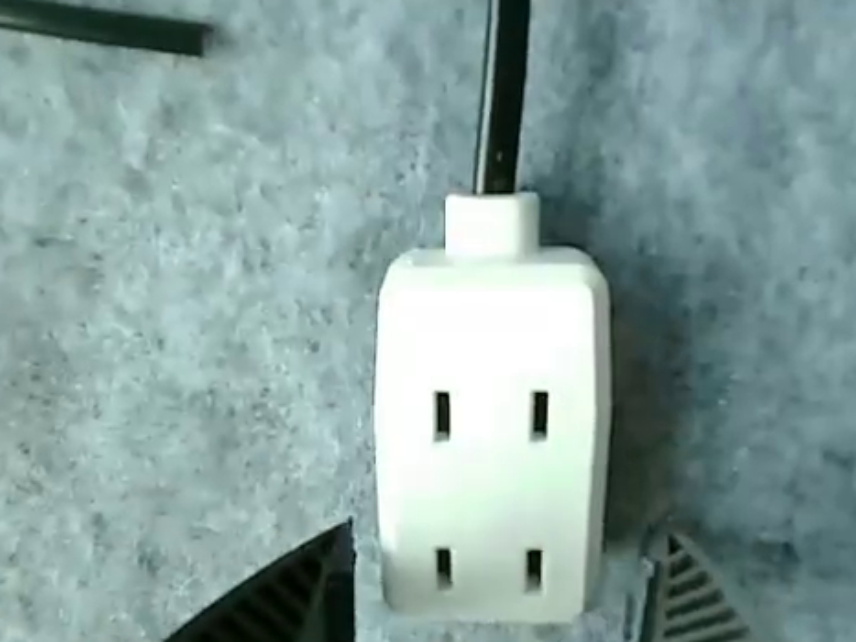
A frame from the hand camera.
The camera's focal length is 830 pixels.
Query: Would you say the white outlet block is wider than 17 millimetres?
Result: Yes
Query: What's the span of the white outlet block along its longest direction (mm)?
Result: It comes to about 56 millimetres.
